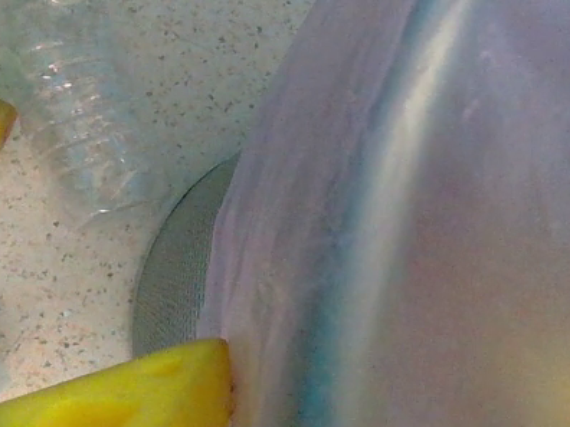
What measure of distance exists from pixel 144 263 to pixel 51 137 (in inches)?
3.29

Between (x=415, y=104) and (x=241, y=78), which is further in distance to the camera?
(x=241, y=78)

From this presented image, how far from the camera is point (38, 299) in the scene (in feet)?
0.985

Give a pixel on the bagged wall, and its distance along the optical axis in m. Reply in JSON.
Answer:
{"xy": [488, 183], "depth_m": 0.053}

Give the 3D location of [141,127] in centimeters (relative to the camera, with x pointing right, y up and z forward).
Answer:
(-8.1, 5.0, 32.5)

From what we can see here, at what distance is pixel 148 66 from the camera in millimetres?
329

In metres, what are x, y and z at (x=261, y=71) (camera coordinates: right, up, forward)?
(-0.015, 0.091, 0.354)

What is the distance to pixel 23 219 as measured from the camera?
30.0 cm

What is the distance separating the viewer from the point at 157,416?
0.070 m

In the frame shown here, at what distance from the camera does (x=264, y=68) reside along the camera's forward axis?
1.164 feet

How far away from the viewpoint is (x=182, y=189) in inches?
13.01

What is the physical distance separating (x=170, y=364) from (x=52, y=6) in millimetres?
287

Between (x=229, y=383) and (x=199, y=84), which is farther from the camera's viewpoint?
(x=199, y=84)

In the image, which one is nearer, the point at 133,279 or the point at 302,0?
the point at 133,279

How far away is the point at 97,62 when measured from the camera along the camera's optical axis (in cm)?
31.8

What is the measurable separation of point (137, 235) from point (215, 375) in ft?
0.805

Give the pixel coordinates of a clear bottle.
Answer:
(72, 81)

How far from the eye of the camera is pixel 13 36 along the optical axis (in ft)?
0.997

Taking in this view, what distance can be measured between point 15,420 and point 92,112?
0.268 m
